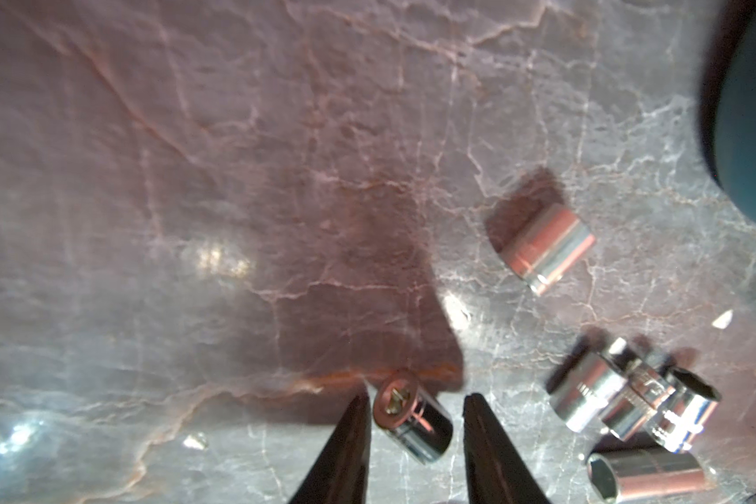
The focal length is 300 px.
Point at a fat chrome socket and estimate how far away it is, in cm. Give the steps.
Position in the image: (410, 414)
Opposite edges: (381, 385), (445, 449)
Apparent span = sqrt((445 - 381)^2 + (449 - 385)^2) = 91 px
Actual span: about 2.5 cm
Depth = focal length * actual span / apparent span = 300 * 2.5 / 91 = 8.2 cm
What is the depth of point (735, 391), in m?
0.138
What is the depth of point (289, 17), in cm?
5.8
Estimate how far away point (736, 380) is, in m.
0.135
